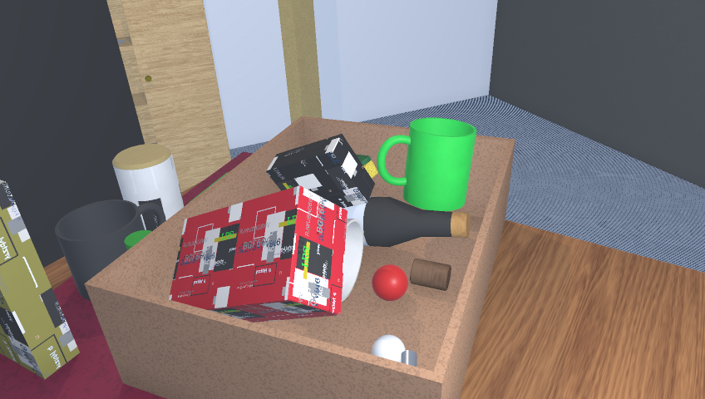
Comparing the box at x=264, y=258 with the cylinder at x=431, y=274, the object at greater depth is the cylinder.
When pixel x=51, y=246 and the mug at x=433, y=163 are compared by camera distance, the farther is pixel x=51, y=246.
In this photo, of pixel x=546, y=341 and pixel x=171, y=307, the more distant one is pixel x=546, y=341.
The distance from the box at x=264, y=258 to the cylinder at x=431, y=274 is 22.6 centimeters.
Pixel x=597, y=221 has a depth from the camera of 231.7 centimeters.
